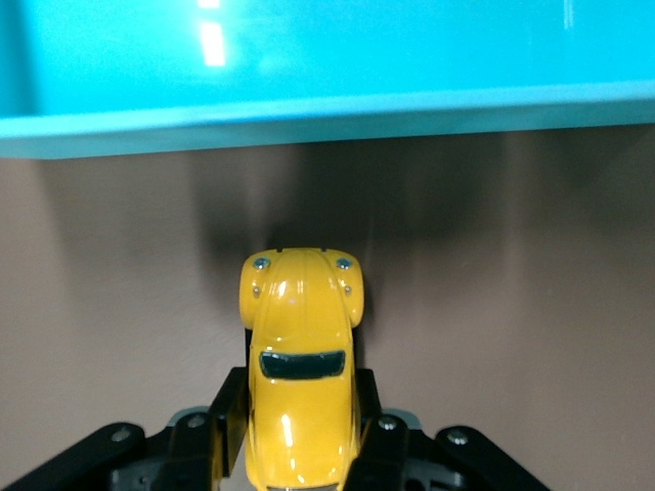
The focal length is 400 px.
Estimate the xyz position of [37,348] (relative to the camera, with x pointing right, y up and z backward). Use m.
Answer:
(-0.133, -0.046, -0.178)

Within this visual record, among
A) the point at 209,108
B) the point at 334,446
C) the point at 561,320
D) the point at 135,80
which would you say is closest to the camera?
the point at 209,108

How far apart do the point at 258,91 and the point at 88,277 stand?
0.365 feet

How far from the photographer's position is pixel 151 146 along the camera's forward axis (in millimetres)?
147

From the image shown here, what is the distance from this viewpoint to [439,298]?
18.1cm

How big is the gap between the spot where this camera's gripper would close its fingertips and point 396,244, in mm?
74

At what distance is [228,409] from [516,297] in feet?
0.441

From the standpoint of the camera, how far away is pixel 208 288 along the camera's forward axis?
17.7 cm

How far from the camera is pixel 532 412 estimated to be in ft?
0.624

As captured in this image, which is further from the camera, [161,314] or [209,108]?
[161,314]

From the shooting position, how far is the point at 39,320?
177mm

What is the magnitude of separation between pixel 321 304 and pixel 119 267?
3.91 inches

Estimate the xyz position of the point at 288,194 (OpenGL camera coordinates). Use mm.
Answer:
(-18, 23, -173)

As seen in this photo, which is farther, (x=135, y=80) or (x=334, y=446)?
(x=135, y=80)

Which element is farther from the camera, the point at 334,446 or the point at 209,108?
the point at 334,446

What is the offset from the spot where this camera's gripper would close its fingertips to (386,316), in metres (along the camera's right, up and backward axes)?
(0.037, 0.028, -0.018)

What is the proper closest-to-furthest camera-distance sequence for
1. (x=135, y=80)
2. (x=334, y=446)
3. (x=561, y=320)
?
(x=334, y=446)
(x=135, y=80)
(x=561, y=320)

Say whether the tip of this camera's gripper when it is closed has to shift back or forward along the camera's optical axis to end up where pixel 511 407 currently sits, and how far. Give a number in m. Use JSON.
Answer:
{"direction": "forward", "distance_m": 0.026}

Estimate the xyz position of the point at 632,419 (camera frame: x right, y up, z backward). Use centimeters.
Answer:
(14.9, -8.5, -19.3)

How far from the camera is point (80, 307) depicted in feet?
0.579

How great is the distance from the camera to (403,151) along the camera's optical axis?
0.173 meters

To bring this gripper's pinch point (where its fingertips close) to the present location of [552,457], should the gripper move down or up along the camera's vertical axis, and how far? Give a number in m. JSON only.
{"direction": "down", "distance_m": 0.045}

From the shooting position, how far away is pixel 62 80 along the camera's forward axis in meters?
0.162

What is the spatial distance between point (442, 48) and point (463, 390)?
0.509 feet

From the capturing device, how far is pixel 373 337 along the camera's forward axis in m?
0.183

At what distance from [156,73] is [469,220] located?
14.9 cm
